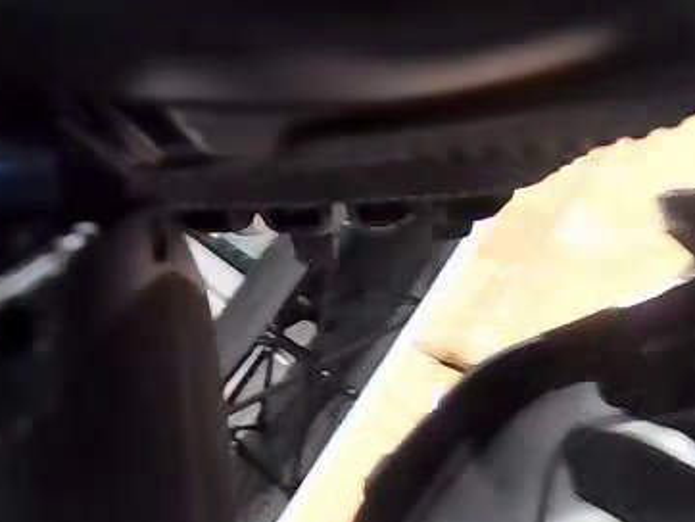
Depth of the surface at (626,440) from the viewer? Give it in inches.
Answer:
6.0
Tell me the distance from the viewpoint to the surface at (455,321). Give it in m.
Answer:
0.273
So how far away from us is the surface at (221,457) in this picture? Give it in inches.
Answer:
2.7
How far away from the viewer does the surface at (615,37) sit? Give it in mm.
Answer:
54
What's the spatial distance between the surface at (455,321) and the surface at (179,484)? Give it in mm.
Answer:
225
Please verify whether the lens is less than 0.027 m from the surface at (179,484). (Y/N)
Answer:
N
